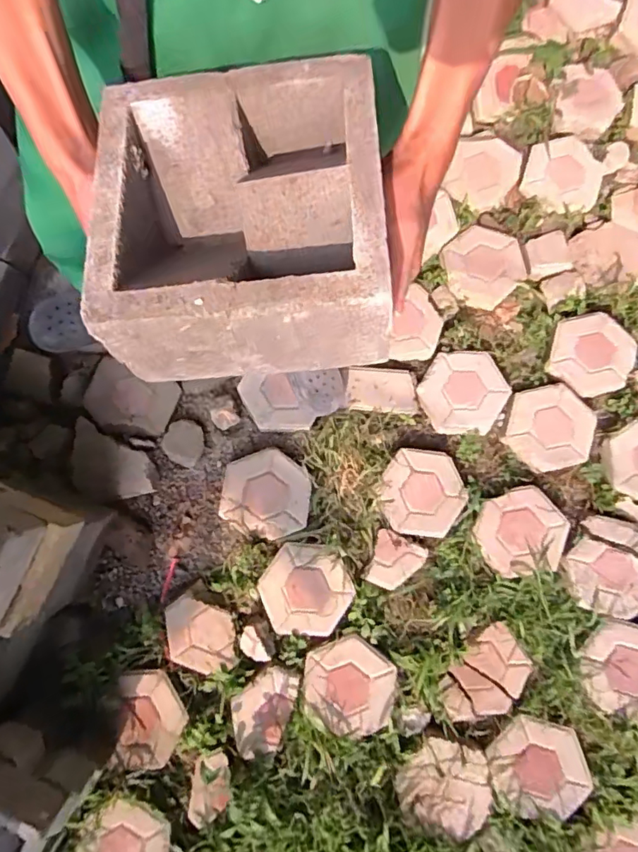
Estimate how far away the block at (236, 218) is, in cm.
37.9
